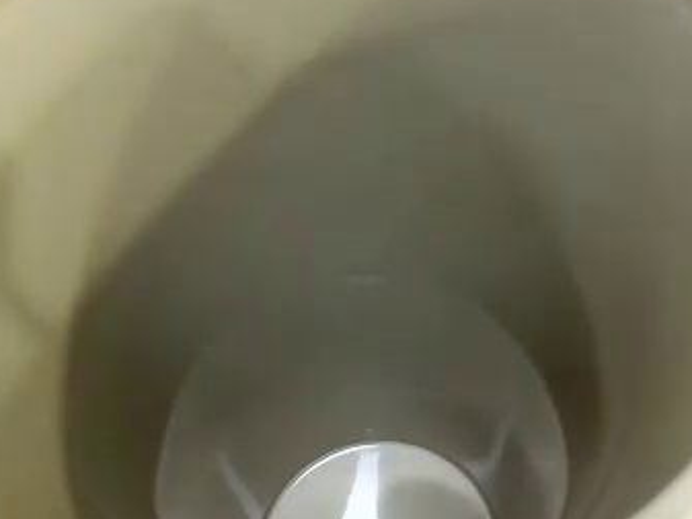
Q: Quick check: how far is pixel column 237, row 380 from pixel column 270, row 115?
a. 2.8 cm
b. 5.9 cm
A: b.
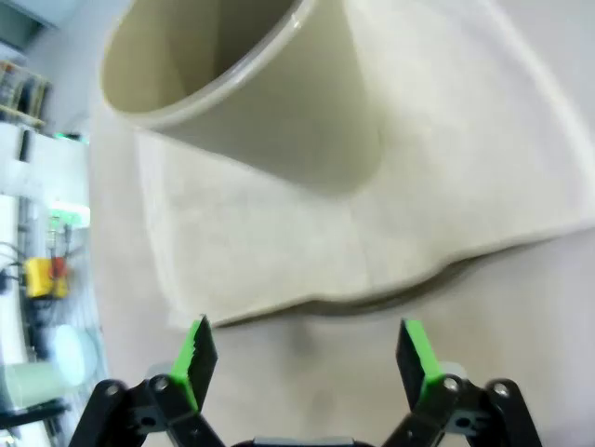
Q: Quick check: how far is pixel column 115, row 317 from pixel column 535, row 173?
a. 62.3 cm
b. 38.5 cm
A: b.
